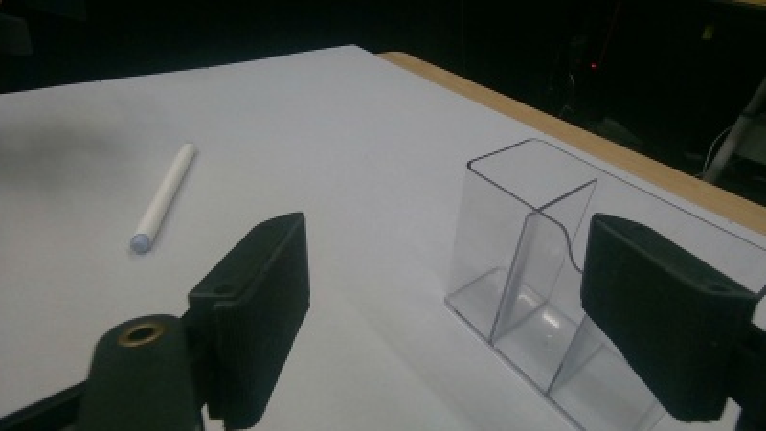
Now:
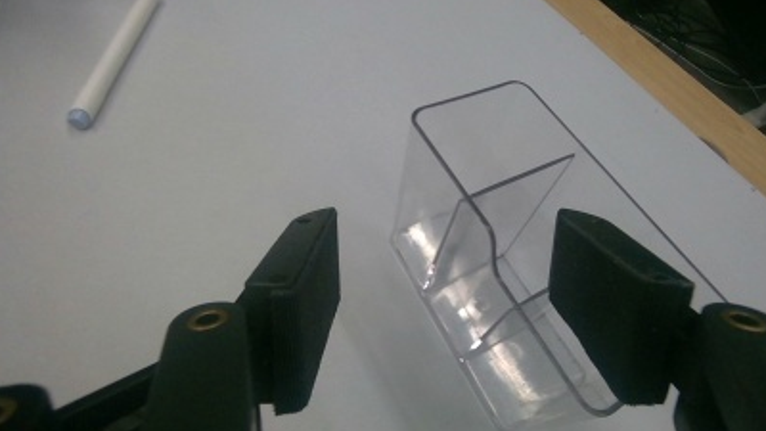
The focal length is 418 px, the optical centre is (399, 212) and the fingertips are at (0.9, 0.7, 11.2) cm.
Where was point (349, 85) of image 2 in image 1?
[373, 192]
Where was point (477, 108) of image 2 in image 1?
[511, 160]
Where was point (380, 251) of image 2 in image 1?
[438, 314]
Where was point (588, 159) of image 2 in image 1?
[611, 179]
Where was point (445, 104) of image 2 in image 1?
[488, 156]
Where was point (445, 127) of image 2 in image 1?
[495, 171]
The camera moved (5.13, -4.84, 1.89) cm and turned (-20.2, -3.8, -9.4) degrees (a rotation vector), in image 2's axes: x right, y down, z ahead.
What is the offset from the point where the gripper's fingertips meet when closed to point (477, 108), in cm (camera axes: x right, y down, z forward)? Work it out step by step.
In image 1: (511, 160)
Lens distortion: small
Corrected for the turn = (511, 160) rotated by (20.2, 3.8, 9.4) degrees = (577, 19)
Disparity in x = 577 − 477 = 100 px
Pixels from centre = 577 − 399 = 178 px
Depth = (focal length × move right − pixels from centre × move ahead) ÷ disparity = (418 × 5.13 − 178 × 1.89) ÷ 100 = (2144.34 − 336.42) ÷ 100 = 1807.92 ÷ 100 = 18.1 cm
Right of the camera = (x − centre x) × depth ÷ focal length = (477 − 399) × 18.1 ÷ 418 = 3.4 cm
Down from the camera = (y − centre y) × depth ÷ focal length = (108 − 212) × 18.1 ÷ 418 = -4.5 cm
Offset = (right, down, depth) − fingertips = (3.4, -4.5, 18.1) − (0.9, 0.7, 11.2) = (2.5, -5.2, 6.9) cm
Between the fingers? no
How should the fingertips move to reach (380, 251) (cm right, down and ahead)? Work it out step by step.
In image 1: (438, 314)
Lens distortion: small
Corrected for the turn = (438, 314) rotated by (20.2, 3.8, 9.4) degrees = (460, 172)
Disparity in x = 460 − 380 = 80 px
Pixels from centre = 460 − 399 = 61 px
Depth = (focal length × move right − pixels from centre × move ahead) ÷ disparity = (418 × 5.13 − 61 × 1.89) ÷ 80 = (2144.34 − 115.29) ÷ 80 = 2029.05 ÷ 80 = 25.4 cm
Right of the camera = (x − centre x) × depth ÷ focal length = (380 − 399) × 25.4 ÷ 418 = -1.2 cm
Down from the camera = (y − centre y) × depth ÷ focal length = (251 − 212) × 25.4 ÷ 418 = 2.4 cm
Offset = (right, down, depth) − fingertips = (-1.2, 2.4, 25.4) − (0.9, 0.7, 11.2) = (-2.1, 1.7, 14.2) cm
Between the fingers? no
